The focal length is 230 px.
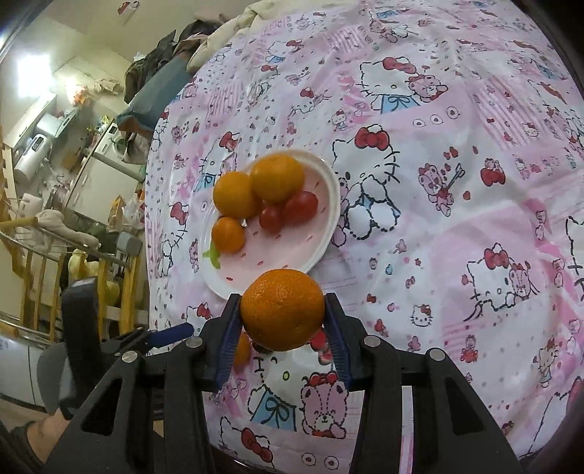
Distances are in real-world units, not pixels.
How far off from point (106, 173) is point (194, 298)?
8.716 ft

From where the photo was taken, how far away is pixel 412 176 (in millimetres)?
181

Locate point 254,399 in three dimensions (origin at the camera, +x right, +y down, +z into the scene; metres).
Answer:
(-0.029, 0.160, 0.188)

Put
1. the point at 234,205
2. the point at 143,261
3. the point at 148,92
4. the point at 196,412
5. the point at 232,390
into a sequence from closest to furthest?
the point at 196,412
the point at 232,390
the point at 234,205
the point at 148,92
the point at 143,261

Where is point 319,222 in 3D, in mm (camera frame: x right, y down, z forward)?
(38, -21, 233)

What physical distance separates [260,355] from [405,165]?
242 mm

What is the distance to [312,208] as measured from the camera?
230mm

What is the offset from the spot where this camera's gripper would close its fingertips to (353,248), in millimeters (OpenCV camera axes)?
(63, -31, 68)

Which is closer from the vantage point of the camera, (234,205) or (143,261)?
(234,205)

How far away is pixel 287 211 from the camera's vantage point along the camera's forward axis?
23.9cm

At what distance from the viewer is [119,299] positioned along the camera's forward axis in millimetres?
1439

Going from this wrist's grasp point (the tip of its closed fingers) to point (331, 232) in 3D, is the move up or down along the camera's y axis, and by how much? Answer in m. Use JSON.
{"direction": "up", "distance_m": 0.045}

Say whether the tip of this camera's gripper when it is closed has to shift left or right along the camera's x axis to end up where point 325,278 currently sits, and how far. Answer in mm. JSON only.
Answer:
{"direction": "right", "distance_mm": 39}

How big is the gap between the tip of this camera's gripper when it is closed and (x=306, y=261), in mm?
90

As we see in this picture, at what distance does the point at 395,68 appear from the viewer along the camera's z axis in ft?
0.716

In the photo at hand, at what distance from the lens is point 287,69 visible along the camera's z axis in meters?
0.368

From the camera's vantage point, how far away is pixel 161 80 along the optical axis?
0.498m

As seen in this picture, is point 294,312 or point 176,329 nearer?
point 294,312

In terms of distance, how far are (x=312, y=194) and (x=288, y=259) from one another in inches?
2.86

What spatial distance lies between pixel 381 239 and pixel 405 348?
0.310 feet

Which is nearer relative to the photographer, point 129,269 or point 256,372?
point 256,372

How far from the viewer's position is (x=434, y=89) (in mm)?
176

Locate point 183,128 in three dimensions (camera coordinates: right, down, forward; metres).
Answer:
(-0.253, -0.290, 0.477)

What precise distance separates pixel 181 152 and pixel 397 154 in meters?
0.451

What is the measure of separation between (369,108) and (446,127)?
0.102 meters

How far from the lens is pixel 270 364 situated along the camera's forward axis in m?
0.203

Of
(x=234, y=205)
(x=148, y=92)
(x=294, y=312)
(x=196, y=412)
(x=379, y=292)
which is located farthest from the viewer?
(x=148, y=92)
